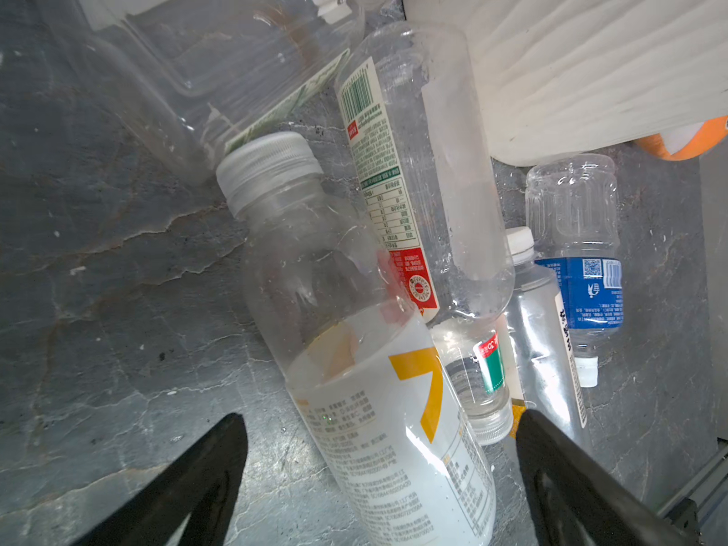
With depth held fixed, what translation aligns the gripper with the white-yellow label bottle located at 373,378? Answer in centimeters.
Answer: Left: 0.3 centimeters, then up: 0.2 centimeters.
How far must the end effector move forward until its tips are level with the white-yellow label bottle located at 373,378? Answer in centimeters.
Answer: 2.0 centimeters.
